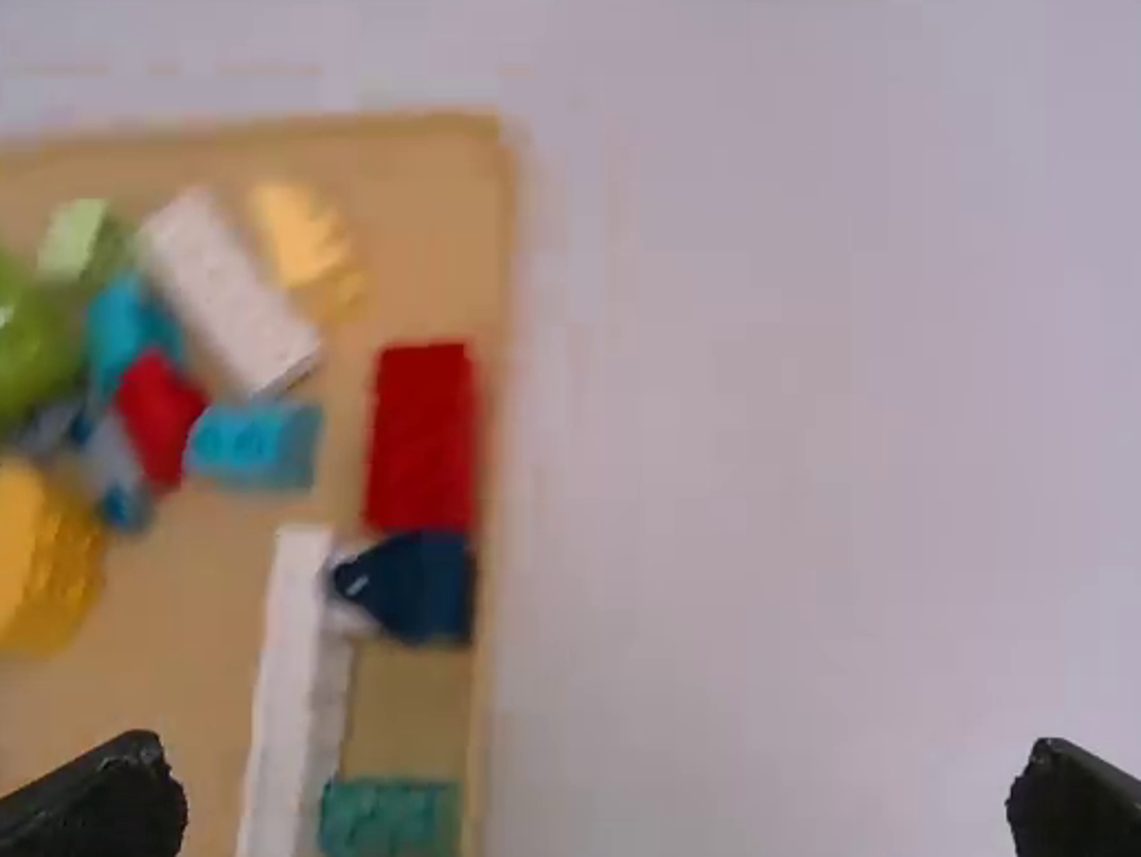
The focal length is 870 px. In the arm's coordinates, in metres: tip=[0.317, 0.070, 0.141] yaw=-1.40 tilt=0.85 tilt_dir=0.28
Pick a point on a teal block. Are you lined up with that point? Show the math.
Teal block: at (389, 833)
Where the gripper would land if lowered vertically: (666, 810)
Offset right in the image ≈ -0.075 m
Offset up in the image ≈ -0.006 m
Image right, in the arm's axes = (cos(yaw), sin(yaw)) = (cos(-1.40), sin(-1.40)) = (0.170, -0.985)
Image up, in the arm's axes = (-sin(yaw), cos(yaw)) = (0.985, 0.170)
Move = offset right * image right + offset up * image up = -0.075 * (0.170, -0.985) + (-0.006) * (0.985, 0.170) = (-0.019, 0.073) m
New position = tip + move = (0.317, 0.070) + (-0.019, 0.073) = (0.298, 0.143) m
Length of the move = sqrt((-0.019)^2 + 0.073^2) = 0.075 m
Lined up (within 0.02 m)? 0.075 >= 0.02, so no
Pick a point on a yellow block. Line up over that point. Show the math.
Yellow block: at (36, 584)
Where the gripper would land if lowered vertically: (666, 810)
Offset right in the image ≈ -0.196 m
Offset up in the image ≈ 0.066 m
Image right, in the arm's axes = (cos(yaw), sin(yaw)) = (cos(-1.40), sin(-1.40)) = (0.170, -0.985)
Image up, in the arm's axes = (-sin(yaw), cos(yaw)) = (0.985, 0.170)
Move = offset right * image right + offset up * image up = -0.196 * (0.170, -0.985) + 0.066 * (0.985, 0.170) = (0.032, 0.204) m
New position = tip + move = (0.317, 0.070) + (0.032, 0.204) = (0.349, 0.274) m
Length of the move = sqrt(0.032^2 + 0.204^2) = 0.206 m
Lined up already (within 0.02 m)? 0.206 >= 0.02, so no
